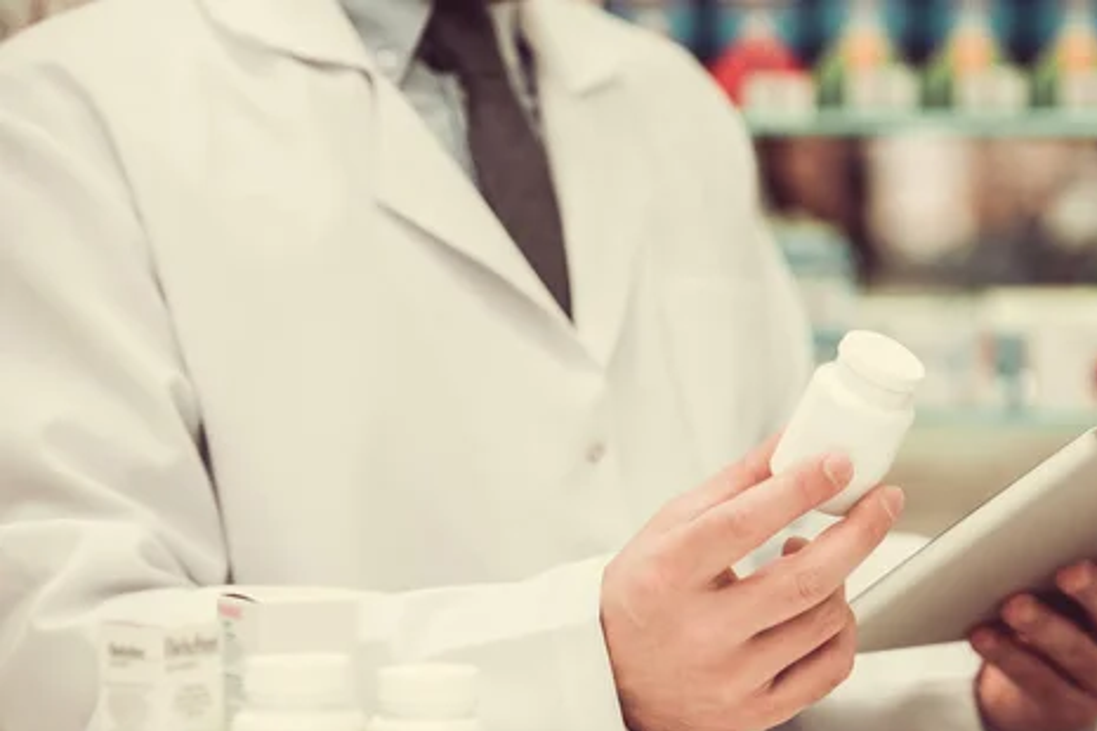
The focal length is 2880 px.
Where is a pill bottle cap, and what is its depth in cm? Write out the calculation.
Pixel: (298, 682)
Endpoints: (244, 680), (352, 682)
Span in the image = √((352 − 244)² + (682 − 680)²) = 108 px
Real span ≈ 3.7 cm
Distance = focal length × real span ÷ span in the image = 2880 × 3.7 ÷ 108 = 98.7 cm
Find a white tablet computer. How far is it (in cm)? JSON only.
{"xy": [1065, 522], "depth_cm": 117.1}
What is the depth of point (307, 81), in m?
1.376
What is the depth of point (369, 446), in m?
1.341
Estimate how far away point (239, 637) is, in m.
1.002
